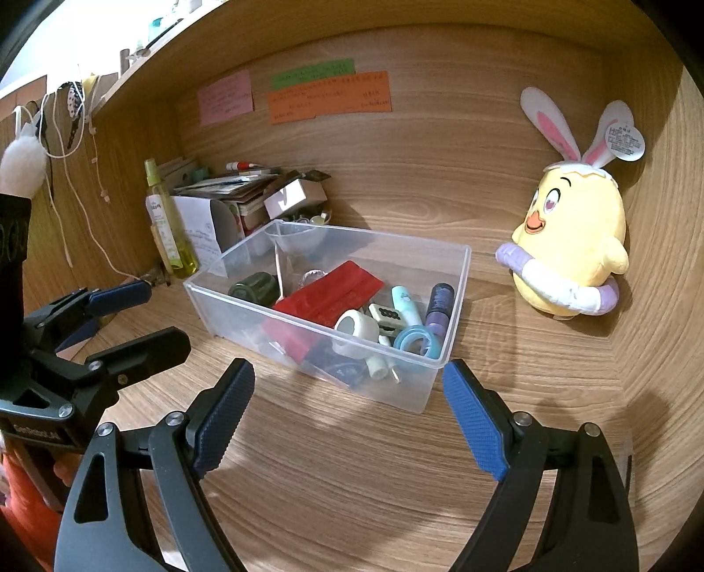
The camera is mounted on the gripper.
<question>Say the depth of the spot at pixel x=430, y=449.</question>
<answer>17.2 cm.</answer>
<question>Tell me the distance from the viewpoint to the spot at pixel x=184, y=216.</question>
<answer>37.8 cm.</answer>
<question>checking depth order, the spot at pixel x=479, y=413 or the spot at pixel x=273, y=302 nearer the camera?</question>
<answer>The spot at pixel x=479, y=413.</answer>
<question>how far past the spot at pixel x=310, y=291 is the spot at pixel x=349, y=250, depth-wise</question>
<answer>5.8 cm.</answer>
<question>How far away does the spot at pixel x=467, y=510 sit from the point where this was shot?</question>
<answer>12.6 cm.</answer>
